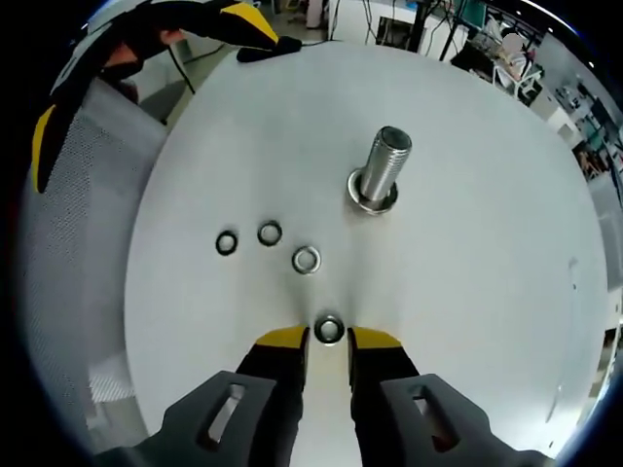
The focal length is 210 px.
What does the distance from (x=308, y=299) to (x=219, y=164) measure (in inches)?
5.48

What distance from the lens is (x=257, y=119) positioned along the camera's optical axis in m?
0.181

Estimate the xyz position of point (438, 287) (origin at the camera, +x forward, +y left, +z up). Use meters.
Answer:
(0.130, -0.086, -0.036)

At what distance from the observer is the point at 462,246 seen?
139 millimetres

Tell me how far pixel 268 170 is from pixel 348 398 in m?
0.182

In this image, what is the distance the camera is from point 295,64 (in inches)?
8.77

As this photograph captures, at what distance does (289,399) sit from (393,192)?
0.136m

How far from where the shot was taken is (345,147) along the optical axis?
0.166 m

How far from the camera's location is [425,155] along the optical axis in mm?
166

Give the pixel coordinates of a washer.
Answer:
[330, 328]

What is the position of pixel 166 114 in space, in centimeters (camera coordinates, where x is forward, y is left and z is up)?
(67.2, 76.2, 61.4)

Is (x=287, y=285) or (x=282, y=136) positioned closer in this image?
(x=287, y=285)

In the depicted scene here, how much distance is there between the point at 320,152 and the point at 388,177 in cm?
7.9

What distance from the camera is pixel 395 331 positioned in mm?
122

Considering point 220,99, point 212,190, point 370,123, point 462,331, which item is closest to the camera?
point 462,331

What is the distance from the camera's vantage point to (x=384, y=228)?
0.144 m

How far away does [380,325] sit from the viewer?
0.405 feet

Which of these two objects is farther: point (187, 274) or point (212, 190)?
point (212, 190)
